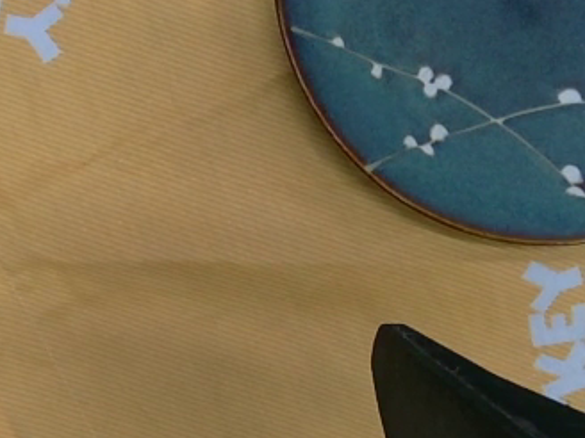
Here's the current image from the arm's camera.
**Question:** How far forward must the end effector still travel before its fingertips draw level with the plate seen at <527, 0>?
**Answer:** approximately 17.4 centimetres

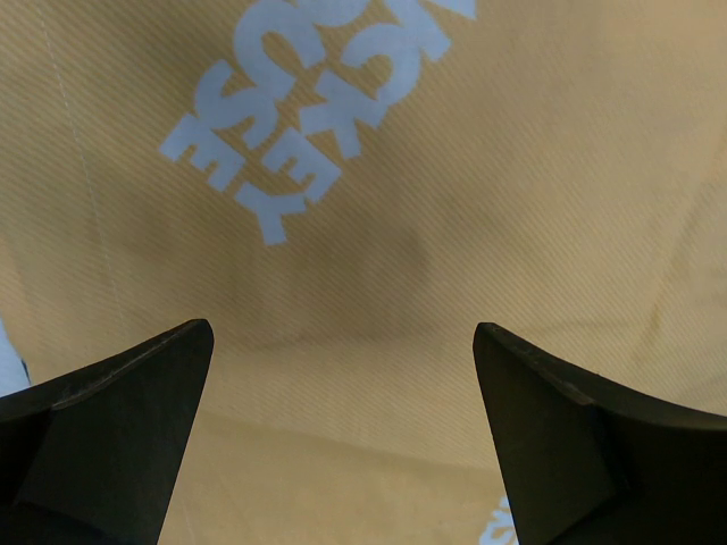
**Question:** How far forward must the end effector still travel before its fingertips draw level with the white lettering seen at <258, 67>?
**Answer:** approximately 5.8 centimetres

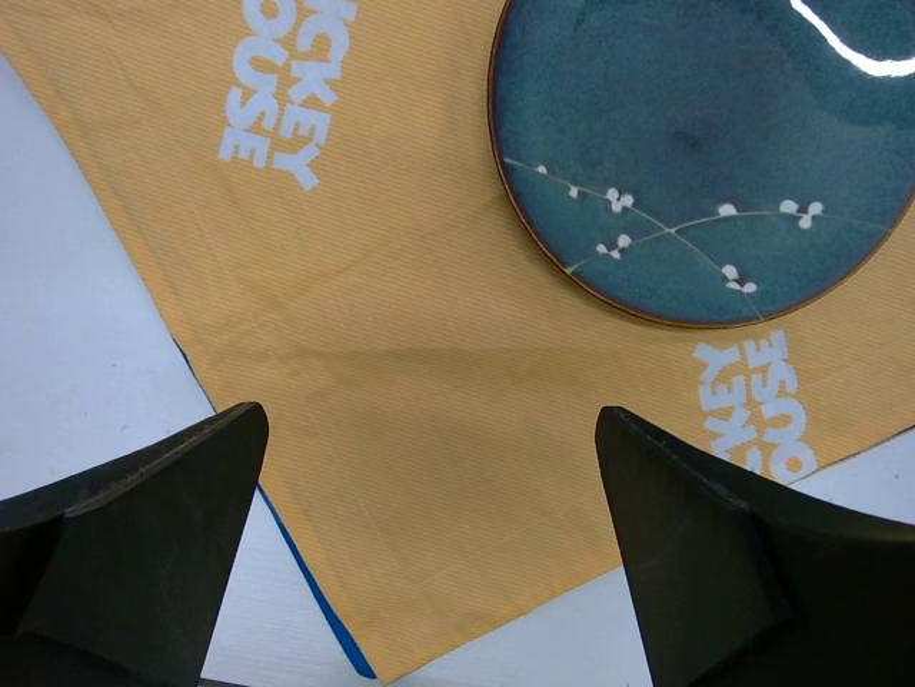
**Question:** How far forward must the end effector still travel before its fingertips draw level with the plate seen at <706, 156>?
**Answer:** approximately 17.2 centimetres

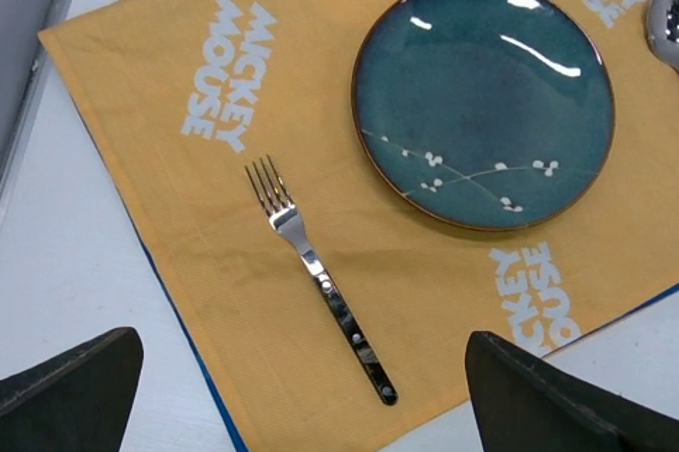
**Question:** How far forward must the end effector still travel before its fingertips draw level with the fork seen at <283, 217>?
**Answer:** approximately 22.8 centimetres

